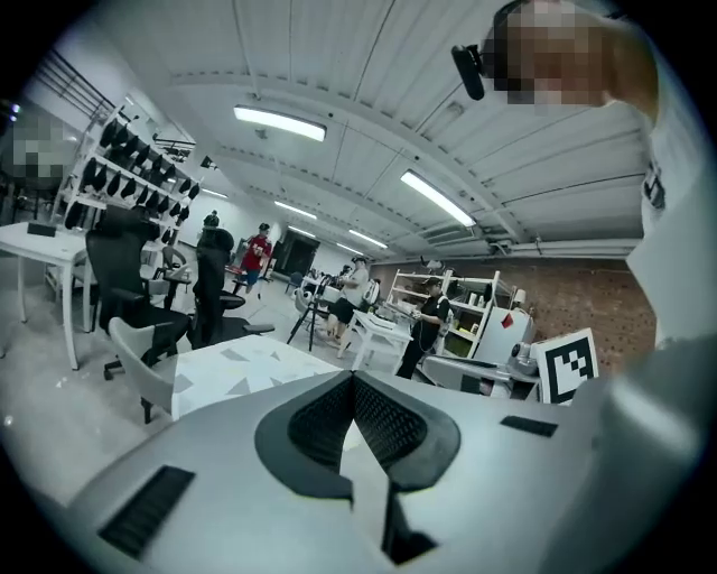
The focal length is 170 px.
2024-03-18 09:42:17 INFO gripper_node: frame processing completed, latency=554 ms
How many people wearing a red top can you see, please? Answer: There is one person wearing a red top.
What is the distance between the camera and the surface at (285, 160) (m)? Answer: The distance from the camera to the surface at (285, 160) is 2.69 m.
Which of the two, the surface at (464, 206) or the spot at (242, 364), is further from the camera? Answer: Measured from the camera, the farther of the surface at (464, 206) and the spot at (242, 364) is the surface at (464, 206).
Measure the straight-line distance from the spot at (242, 364) to the surface at (464, 206). [m] Answer: The distance separating the spot at (242, 364) and the surface at (464, 206) is roughly 3.19 m.
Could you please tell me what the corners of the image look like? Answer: The corners are dark, as the wide fisheye view is surrounded by a black border.
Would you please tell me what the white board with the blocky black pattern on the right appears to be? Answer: It appears to be a printed fiducial marker, the kind of square tag cameras use for tracking.
The surface at (219, 252) or the surface at (384, 177), which one's closer? Answer: Between the surface at (384, 177) and the surface at (219, 252), the one closer to the camera is the surface at (219, 252).
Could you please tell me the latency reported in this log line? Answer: The reported latency is 554 ms.
